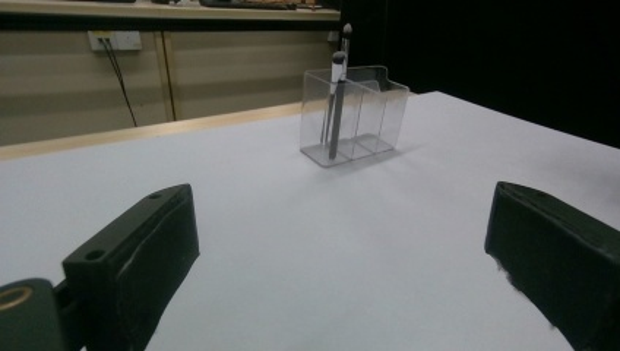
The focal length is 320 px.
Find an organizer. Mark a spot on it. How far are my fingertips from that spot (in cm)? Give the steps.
Where the fingertips would meet: pixel (337, 196), depth ≈ 11.4 cm
Organizer: pixel (373, 97), depth ≈ 36.4 cm
Forward = object depth − fingertip depth = 36.4 − 11.4 = 25.0 cm
Right of the fingertips ≈ 6.3 cm
Down from the fingertips ≈ -9.7 cm
Distance = √(forward² + right² + down²) = √(25.0² + 6.3² + (-9.7)²) = 27.5 cm
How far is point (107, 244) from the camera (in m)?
0.061
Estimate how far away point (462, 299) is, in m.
0.229
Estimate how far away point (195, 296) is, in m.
0.214
